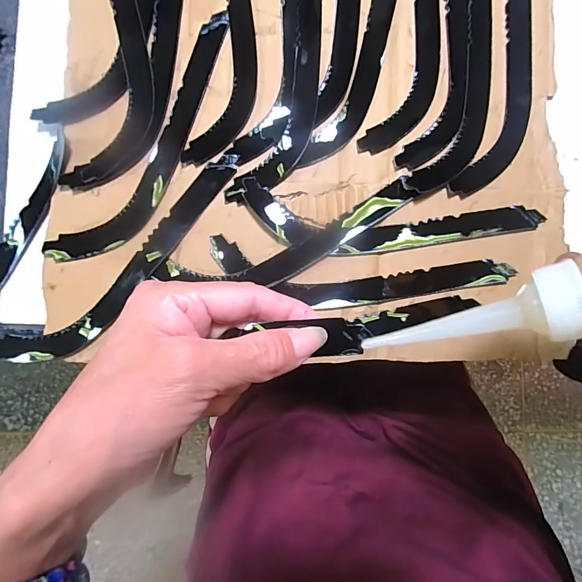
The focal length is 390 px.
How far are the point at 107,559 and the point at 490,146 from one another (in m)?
1.296

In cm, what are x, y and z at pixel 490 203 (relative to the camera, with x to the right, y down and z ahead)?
(14.7, -6.3, 27.8)

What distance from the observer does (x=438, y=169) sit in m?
0.281

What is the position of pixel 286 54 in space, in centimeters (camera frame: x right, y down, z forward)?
(-0.2, -17.4, 29.7)

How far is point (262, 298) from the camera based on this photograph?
180 millimetres

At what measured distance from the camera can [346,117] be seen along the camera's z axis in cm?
29.0

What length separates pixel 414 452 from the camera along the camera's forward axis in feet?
1.207

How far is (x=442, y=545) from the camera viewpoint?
28.7 cm

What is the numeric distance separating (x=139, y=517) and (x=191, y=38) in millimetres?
1193

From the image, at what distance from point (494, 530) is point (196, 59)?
437 mm

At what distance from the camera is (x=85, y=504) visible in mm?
148

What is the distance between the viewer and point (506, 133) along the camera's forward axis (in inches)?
11.19

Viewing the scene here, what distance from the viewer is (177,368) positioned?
144 millimetres

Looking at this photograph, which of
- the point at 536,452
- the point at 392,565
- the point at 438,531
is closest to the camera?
the point at 392,565

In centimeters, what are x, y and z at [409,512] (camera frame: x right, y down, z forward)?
(10.1, 18.8, 31.4)

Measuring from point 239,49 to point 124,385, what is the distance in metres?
0.265

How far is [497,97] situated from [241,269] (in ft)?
0.747

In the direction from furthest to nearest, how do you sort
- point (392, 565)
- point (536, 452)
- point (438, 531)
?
point (536, 452), point (438, 531), point (392, 565)

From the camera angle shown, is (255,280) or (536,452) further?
(536,452)

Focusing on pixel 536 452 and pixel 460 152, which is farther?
pixel 536 452

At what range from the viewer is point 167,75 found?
298mm

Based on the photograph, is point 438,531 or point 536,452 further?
point 536,452

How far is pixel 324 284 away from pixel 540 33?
0.251 metres
